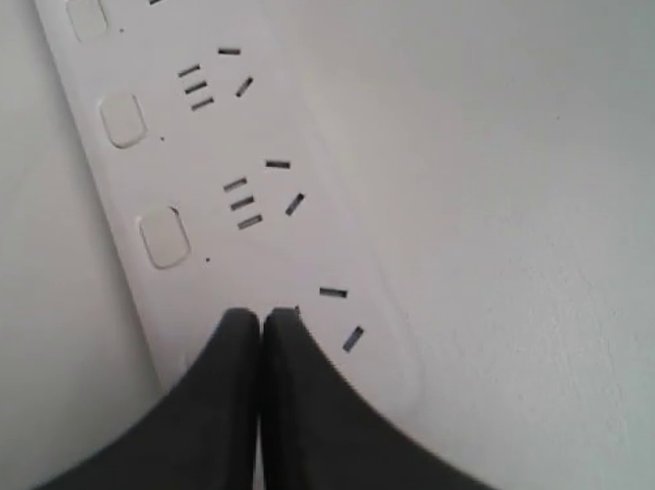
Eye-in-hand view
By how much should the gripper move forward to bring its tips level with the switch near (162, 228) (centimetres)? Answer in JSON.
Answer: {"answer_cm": 8.0}
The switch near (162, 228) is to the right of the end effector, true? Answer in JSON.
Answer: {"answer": false}
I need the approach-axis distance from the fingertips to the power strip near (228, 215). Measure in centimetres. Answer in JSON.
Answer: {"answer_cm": 8.0}
